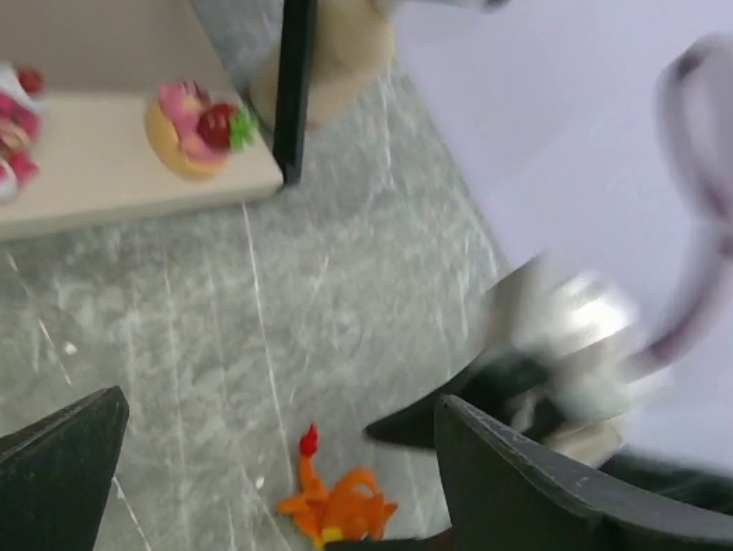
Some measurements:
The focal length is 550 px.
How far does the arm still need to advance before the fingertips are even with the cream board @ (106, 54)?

around 296 millimetres

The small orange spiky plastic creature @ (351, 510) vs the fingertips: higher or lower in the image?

lower

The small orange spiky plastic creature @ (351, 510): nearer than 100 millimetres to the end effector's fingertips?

no

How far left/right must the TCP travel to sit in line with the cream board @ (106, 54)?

left: 127 millimetres

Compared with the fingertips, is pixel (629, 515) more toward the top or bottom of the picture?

bottom

